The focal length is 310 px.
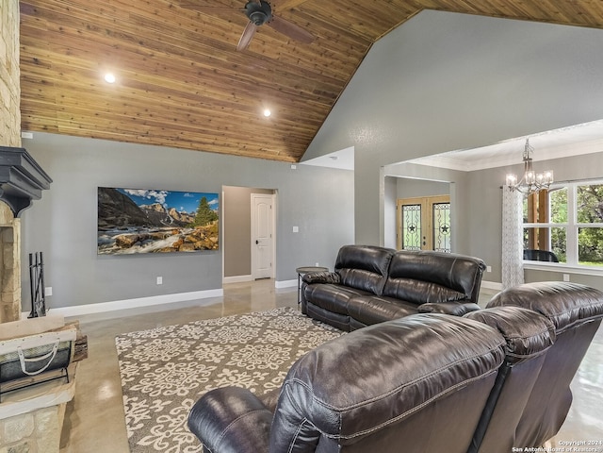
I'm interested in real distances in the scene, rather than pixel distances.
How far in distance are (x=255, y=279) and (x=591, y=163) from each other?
6.82 m

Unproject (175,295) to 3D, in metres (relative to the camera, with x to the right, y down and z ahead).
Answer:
(-2.23, 1.23, 5.46)

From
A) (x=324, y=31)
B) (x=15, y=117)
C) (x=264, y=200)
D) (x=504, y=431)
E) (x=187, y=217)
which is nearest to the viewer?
(x=504, y=431)

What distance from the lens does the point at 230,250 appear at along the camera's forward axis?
7332mm

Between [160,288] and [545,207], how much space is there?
7164mm

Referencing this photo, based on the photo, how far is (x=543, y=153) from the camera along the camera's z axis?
217 inches

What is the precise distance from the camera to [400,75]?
15.5 feet

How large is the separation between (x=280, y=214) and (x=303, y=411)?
238 inches

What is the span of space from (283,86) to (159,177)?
8.54 feet

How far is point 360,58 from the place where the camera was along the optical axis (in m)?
5.21

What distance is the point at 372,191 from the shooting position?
5230 millimetres

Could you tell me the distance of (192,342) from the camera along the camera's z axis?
3.54 m

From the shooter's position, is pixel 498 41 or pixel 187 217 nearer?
pixel 498 41

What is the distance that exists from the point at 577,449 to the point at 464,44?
4191mm

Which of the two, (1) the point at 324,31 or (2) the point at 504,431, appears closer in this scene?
(2) the point at 504,431

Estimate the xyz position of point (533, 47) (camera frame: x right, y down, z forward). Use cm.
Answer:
(248, -191, 329)

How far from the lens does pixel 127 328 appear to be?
13.3 feet

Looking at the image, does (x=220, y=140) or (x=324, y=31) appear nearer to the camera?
(x=324, y=31)

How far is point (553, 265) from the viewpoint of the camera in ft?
18.1

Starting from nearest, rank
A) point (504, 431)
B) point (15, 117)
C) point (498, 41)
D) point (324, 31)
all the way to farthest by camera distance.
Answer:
point (504, 431) < point (15, 117) < point (498, 41) < point (324, 31)

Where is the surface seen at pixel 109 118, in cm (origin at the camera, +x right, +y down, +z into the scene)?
(-287, -161, 462)

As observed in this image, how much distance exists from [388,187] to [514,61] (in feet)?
15.9

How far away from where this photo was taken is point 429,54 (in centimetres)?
432
